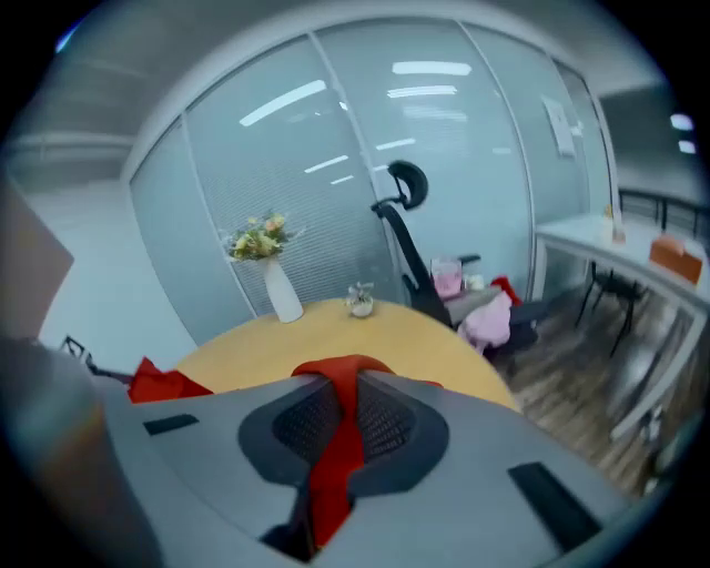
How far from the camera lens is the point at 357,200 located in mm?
867

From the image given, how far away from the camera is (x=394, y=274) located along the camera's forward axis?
1.018m

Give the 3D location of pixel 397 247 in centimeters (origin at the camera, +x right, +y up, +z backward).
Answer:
(27.4, 22.7, -95.4)

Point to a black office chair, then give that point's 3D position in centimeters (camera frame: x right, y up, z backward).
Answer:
(406, 237), at (15.3, 13.4, -43.9)

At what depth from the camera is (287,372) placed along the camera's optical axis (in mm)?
334

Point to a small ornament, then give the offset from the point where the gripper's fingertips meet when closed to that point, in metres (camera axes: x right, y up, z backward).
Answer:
(359,297), offset (0.030, 0.022, -0.335)

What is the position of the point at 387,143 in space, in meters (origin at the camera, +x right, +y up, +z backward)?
(0.196, 0.767, -0.726)

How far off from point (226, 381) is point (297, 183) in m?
0.970

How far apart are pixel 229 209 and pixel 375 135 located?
3.261 feet

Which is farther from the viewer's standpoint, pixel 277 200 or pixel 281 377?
pixel 277 200

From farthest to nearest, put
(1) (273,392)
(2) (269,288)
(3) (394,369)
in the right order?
(2) (269,288) > (3) (394,369) > (1) (273,392)

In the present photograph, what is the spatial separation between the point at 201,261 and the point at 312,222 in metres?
0.953

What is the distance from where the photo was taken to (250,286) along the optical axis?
110.4cm

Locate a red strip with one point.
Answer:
(338, 444)

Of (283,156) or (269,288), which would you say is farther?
(283,156)

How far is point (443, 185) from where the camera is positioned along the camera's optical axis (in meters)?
0.789

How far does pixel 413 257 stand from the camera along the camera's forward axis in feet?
1.546

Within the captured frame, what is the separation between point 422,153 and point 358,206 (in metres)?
0.470

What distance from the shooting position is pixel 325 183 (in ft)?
2.744

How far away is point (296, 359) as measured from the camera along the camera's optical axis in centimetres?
36.5
